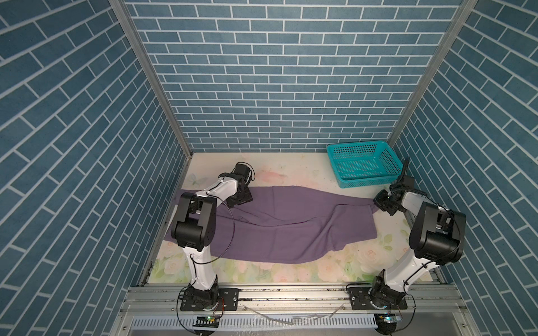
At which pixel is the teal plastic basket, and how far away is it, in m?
(353, 164), 1.188 m
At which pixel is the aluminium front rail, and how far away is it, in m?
(438, 299), 0.771 m
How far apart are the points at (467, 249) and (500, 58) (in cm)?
62.4
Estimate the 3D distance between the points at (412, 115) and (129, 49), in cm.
127.6
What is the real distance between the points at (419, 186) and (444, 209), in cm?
52.0
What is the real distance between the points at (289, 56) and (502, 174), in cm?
82.2
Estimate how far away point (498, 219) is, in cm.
62.2
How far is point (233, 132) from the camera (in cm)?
115.9
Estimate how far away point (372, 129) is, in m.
1.149
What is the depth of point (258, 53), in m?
0.836
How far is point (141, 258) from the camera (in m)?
0.846
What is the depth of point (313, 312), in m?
0.731
